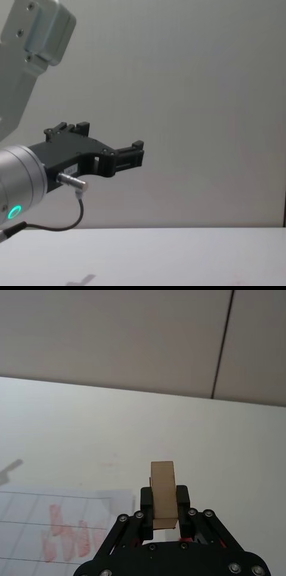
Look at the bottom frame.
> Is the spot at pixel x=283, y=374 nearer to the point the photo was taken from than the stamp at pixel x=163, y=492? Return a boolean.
False
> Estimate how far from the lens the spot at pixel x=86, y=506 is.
0.308 metres.
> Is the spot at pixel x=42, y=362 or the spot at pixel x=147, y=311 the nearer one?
The spot at pixel x=147, y=311.
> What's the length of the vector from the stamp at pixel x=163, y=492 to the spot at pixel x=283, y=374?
0.378 metres.
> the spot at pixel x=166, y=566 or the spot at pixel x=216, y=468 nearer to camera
The spot at pixel x=166, y=566.
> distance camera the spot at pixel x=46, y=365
0.507 metres.
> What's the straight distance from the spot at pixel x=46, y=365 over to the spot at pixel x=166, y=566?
0.504 metres.
